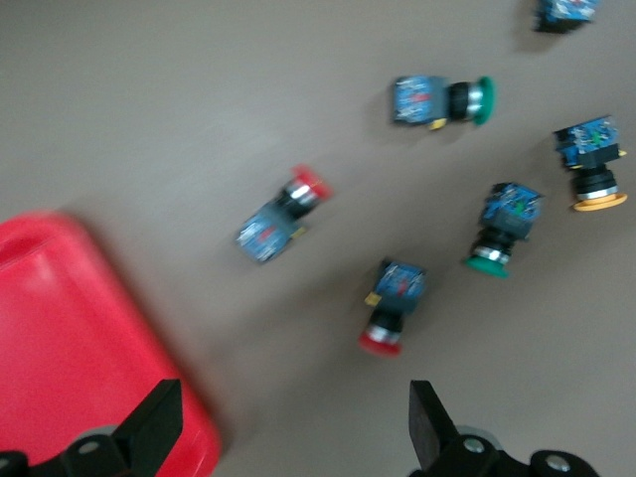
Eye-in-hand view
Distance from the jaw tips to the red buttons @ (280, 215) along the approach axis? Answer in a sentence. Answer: The approach-axis offset between the TCP and the red buttons @ (280, 215) is 144 millimetres.
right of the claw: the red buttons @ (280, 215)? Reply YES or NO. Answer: NO.
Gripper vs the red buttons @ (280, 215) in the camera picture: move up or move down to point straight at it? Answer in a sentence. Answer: Judging by the wrist camera, the tool tip reaches alignment with the red buttons @ (280, 215) by moving up.
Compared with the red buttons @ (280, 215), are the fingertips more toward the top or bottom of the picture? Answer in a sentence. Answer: The fingertips are closer to the bottom edge than the red buttons @ (280, 215).
